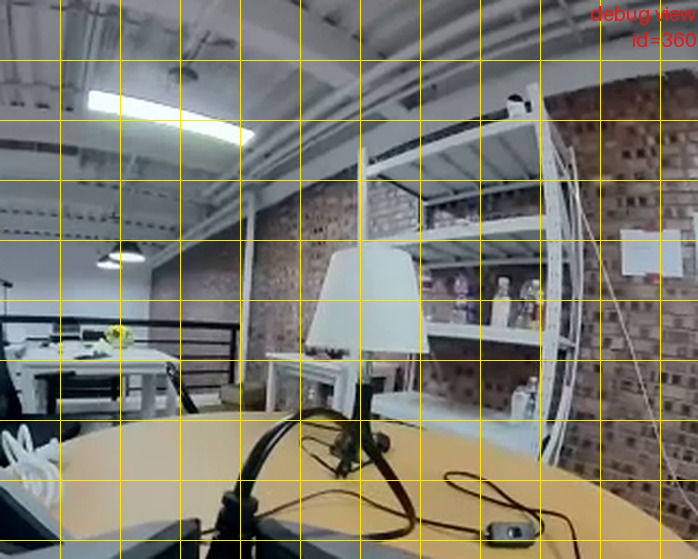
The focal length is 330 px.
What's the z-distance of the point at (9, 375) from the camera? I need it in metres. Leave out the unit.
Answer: 0.89
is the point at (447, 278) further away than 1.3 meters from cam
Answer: yes
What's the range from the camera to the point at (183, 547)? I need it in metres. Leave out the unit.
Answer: 0.07
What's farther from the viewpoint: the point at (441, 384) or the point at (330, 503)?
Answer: point at (441, 384)
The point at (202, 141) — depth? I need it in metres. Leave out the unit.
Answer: 2.76
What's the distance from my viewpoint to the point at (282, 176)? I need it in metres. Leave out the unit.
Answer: 3.16
